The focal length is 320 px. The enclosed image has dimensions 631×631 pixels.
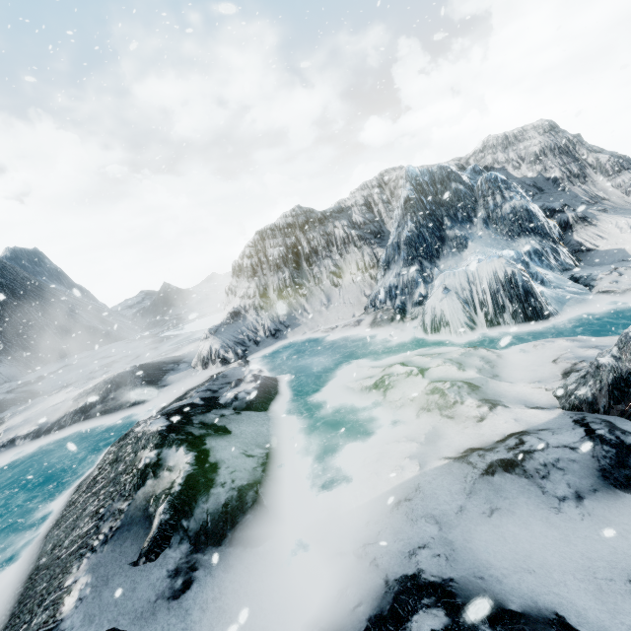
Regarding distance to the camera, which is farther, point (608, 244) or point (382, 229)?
point (382, 229)

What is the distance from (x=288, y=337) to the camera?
483 inches

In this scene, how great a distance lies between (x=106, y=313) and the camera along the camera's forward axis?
31422 mm

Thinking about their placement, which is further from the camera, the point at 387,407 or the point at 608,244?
the point at 608,244

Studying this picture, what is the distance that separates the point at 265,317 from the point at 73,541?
9537 millimetres

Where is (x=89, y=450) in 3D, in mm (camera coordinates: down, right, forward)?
(3516, -5911, 8242)

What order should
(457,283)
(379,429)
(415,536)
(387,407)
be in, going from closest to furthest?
(415,536) < (379,429) < (387,407) < (457,283)

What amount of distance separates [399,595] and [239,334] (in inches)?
416

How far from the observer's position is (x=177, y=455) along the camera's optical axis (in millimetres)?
5039

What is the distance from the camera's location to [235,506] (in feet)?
13.9

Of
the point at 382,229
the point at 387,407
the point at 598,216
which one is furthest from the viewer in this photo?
the point at 382,229

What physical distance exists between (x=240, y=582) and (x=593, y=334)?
25.5ft

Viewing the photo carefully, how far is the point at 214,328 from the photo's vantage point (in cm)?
1270

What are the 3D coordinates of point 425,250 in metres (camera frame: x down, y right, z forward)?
(-2.43, 4.14, 11.88)

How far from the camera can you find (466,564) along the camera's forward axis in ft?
9.21

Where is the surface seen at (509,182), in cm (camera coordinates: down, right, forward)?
(-526, 768, 1251)

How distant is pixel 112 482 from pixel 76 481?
2757 mm

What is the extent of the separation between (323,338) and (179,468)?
7020mm

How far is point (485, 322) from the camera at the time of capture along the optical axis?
25.5 feet

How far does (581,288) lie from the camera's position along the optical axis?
818 centimetres

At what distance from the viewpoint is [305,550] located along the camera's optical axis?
12.0 ft

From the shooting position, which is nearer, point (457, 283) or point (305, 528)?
point (305, 528)

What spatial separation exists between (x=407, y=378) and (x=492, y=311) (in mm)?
3334
